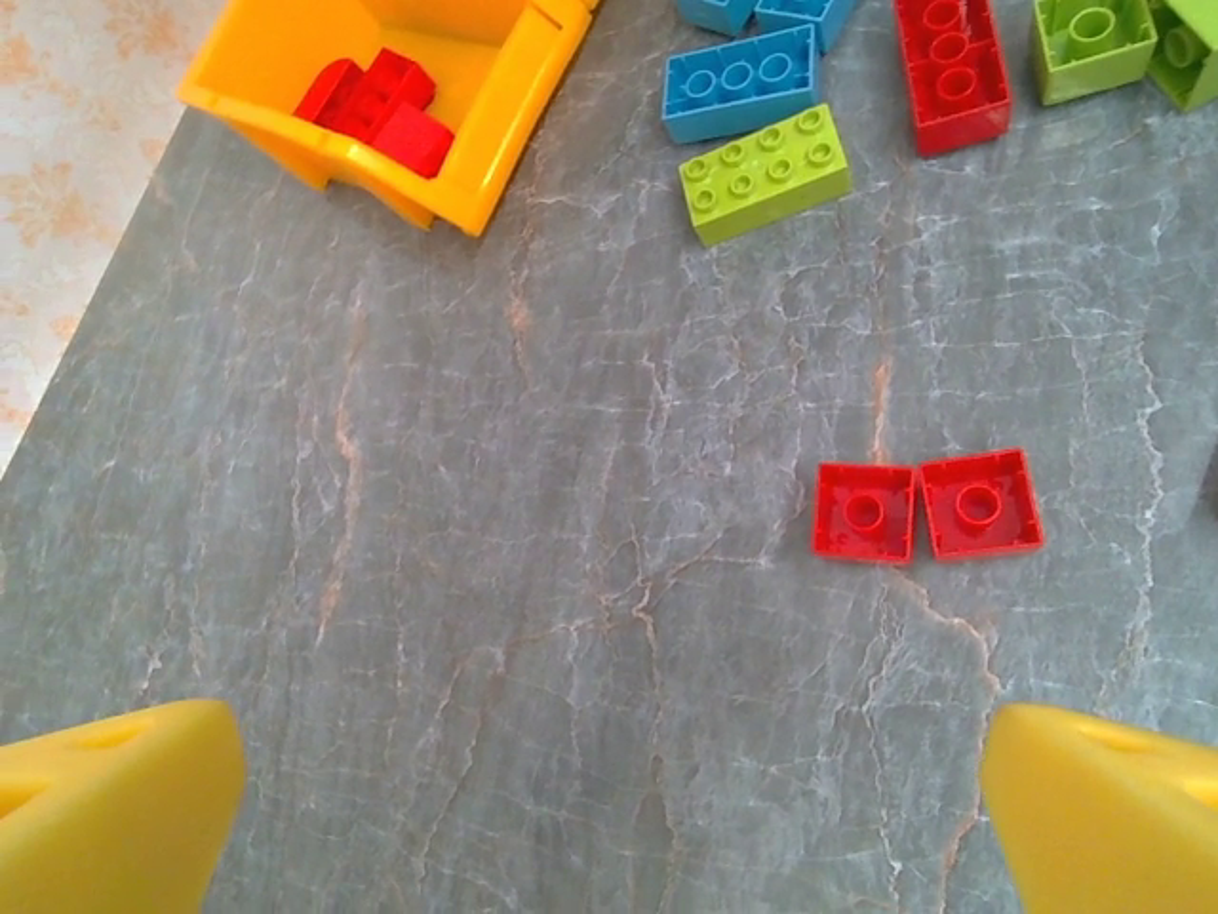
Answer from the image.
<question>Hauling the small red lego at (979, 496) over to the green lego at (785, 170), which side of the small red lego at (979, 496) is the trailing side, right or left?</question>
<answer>right</answer>
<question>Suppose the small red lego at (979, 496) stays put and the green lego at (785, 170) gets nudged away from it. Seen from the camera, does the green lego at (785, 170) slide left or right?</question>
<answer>left</answer>
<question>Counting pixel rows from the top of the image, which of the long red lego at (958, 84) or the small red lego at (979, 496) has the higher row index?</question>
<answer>the small red lego</answer>
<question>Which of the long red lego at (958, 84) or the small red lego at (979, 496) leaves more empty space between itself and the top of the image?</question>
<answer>the small red lego</answer>
